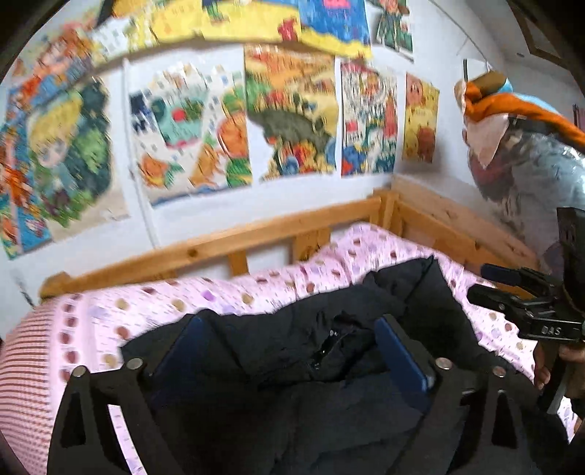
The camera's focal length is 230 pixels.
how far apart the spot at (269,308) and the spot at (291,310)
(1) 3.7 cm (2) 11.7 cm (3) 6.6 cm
3
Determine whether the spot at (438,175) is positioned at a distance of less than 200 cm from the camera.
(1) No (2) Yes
2
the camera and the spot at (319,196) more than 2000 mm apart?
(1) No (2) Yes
1
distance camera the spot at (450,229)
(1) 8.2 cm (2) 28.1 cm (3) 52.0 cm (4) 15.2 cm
3
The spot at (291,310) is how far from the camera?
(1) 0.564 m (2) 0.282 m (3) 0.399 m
2
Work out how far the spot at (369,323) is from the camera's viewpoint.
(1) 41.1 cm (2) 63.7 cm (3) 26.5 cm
3
